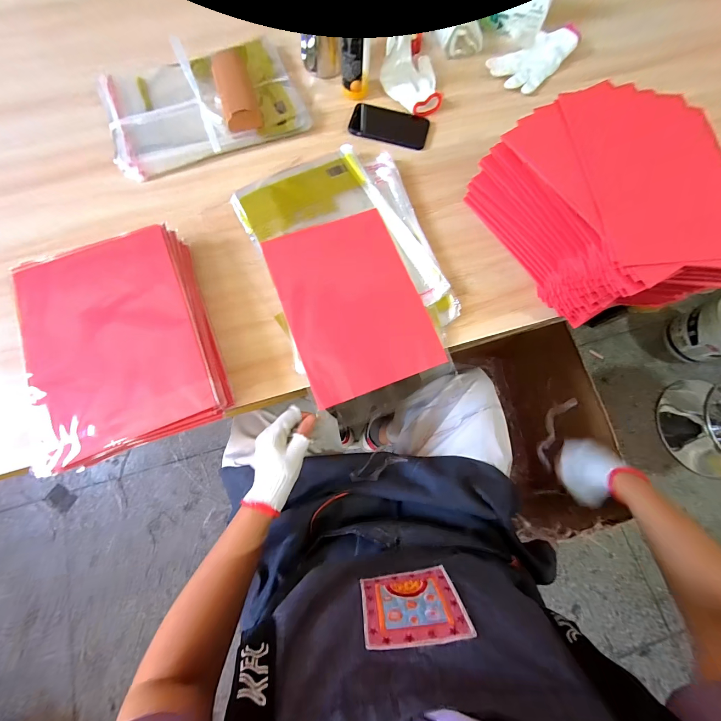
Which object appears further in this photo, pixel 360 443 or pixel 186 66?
pixel 360 443

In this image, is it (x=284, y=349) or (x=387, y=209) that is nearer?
(x=284, y=349)

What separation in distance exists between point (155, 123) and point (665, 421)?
1.96 meters

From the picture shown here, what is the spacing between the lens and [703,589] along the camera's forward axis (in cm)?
33.9

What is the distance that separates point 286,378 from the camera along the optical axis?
477 millimetres

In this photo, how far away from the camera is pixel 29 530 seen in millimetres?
1079

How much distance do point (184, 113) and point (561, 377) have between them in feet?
3.69

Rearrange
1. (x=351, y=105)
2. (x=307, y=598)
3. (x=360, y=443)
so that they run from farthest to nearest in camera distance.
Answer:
(x=360, y=443)
(x=351, y=105)
(x=307, y=598)

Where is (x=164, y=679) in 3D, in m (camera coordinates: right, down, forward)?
(-0.183, 0.297, 0.293)

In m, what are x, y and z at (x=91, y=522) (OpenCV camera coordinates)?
(-0.940, 0.566, 1.100)

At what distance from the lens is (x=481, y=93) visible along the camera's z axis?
0.64 meters

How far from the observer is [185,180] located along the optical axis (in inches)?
21.89

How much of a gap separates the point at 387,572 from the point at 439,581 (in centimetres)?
5.3

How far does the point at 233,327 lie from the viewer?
0.50 m

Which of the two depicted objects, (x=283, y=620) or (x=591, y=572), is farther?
(x=591, y=572)

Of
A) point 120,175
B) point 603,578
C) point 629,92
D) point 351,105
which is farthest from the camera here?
point 603,578

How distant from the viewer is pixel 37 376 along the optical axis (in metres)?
0.40

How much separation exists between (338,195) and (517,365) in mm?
927

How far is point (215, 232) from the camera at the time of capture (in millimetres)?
532

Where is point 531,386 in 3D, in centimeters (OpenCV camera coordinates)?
(59.8, 9.1, 110.0)

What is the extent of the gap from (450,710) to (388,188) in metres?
0.62

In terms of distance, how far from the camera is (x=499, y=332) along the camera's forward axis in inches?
20.29

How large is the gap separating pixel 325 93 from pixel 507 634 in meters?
0.87
